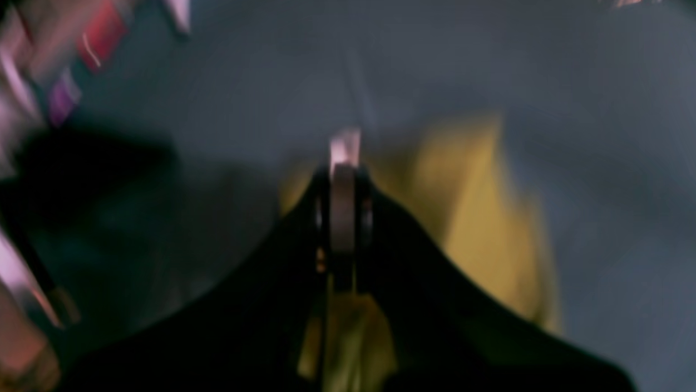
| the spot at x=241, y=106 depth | 0.272 m. |
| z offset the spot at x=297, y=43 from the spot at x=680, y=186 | 0.115 m. |
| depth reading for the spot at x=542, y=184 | 0.184 m. |
